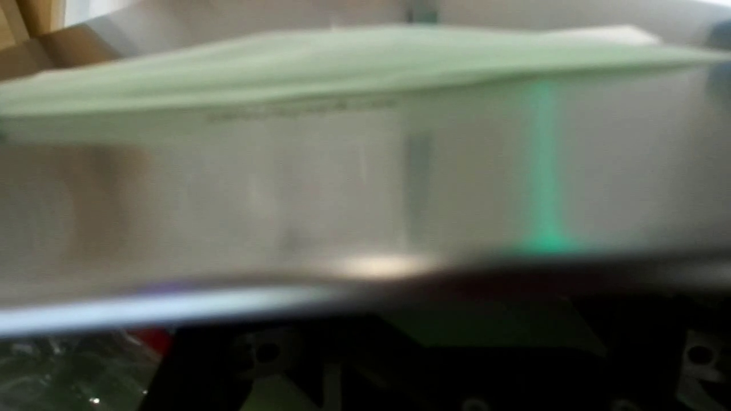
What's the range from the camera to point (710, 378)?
Approximately 0.113 m.
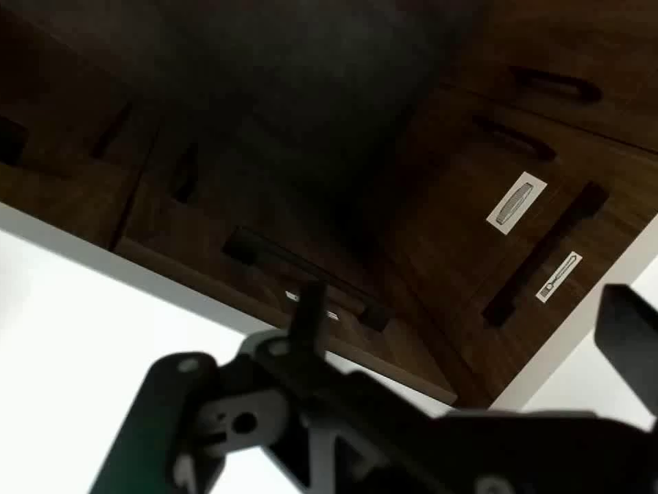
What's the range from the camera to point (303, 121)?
Approximately 1.243 m.
